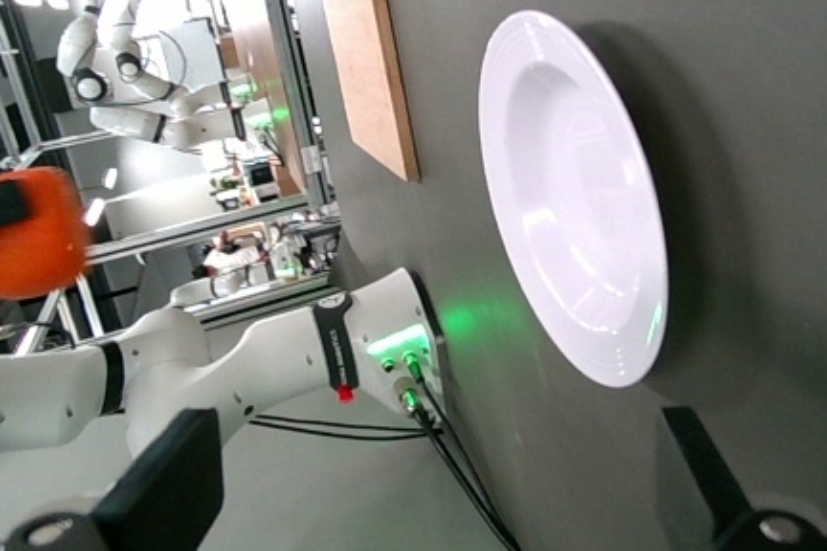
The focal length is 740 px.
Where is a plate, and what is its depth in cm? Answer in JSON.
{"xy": [571, 186], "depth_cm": 46.8}
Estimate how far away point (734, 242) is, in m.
0.336
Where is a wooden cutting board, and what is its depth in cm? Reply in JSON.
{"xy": [358, 14], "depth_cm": 89.6}
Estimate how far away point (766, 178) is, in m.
0.306
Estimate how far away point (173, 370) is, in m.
0.903
